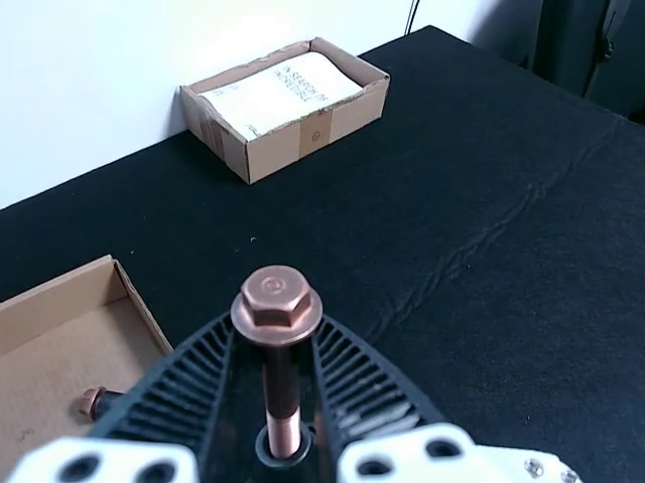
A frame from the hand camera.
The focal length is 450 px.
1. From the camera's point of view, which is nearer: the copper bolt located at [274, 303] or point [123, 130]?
The copper bolt located at [274, 303]
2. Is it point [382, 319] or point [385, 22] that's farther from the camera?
Point [385, 22]
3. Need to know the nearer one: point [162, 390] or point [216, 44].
Point [162, 390]
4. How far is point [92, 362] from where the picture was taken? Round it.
Approx. 36 cm
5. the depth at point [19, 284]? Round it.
Approx. 41 cm
